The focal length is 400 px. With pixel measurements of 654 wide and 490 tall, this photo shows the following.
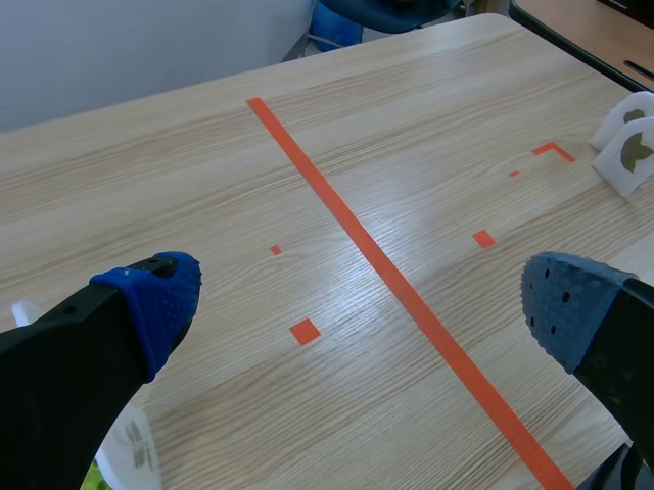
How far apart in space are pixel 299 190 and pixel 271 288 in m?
0.126

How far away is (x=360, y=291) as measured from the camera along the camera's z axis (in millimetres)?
375

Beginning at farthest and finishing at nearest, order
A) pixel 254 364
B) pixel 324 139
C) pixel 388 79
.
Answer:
pixel 388 79
pixel 324 139
pixel 254 364

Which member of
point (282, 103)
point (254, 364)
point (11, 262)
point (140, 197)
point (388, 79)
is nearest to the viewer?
point (254, 364)

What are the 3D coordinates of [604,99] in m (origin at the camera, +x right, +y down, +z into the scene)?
(0.414, -0.233, 0.601)

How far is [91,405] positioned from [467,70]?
26.54 inches

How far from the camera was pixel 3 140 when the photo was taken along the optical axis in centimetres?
44.7

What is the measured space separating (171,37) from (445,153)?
2.990ft

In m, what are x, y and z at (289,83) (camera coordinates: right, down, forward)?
(-0.057, -0.238, 0.558)

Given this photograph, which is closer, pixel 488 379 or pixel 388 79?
pixel 488 379

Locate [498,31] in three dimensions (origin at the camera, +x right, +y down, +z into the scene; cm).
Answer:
(29.8, -39.6, 70.7)

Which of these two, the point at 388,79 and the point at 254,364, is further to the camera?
the point at 388,79

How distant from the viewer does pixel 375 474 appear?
28.9cm

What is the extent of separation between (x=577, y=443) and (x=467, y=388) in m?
0.091

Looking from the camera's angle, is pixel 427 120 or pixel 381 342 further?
pixel 427 120

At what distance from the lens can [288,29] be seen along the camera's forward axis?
163.4cm

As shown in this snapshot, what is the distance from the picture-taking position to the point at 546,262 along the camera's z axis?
3.96 inches

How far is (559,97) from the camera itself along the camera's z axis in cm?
59.3

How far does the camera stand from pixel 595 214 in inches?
17.97

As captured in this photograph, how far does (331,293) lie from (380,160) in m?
0.193

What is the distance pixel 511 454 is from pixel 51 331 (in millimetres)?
330

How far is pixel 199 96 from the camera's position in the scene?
0.524m

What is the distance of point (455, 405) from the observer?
12.64 inches
